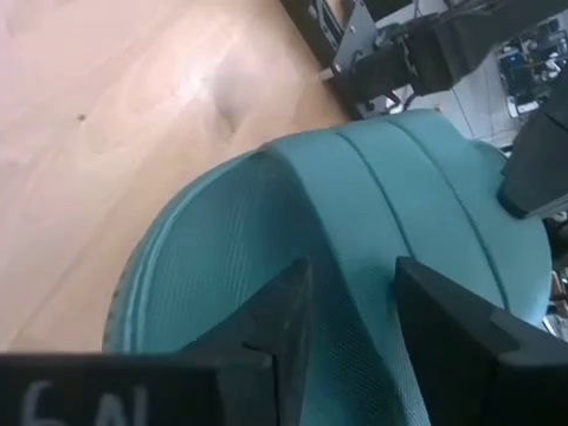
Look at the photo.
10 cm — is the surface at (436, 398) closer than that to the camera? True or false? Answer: True
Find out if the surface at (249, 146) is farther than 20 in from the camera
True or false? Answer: False
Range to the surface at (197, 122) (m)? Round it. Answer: Around 0.31 m
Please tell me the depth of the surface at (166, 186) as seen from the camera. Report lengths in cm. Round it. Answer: Around 27 cm
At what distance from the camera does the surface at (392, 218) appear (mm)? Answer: Around 114 mm
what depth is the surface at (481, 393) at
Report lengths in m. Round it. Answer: Around 0.06 m
